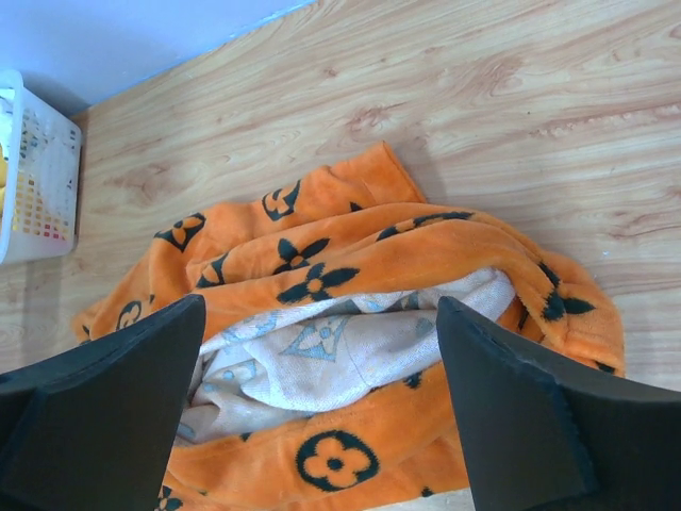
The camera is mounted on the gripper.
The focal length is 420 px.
camera-to-white basket seen at (32, 170) distance:
524 mm
depth of point (89, 421):
81 mm
front-most of point (163, 315), the pillowcase seen at (351, 235):
point (163, 315)
point (425, 202) camera range:
319 mm
point (68, 44) depth (from camera):
484 mm
